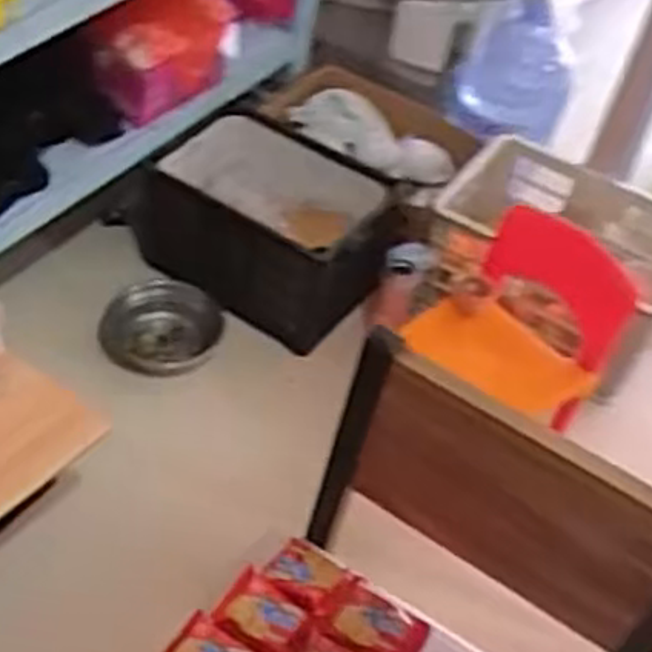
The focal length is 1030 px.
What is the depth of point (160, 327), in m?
1.909
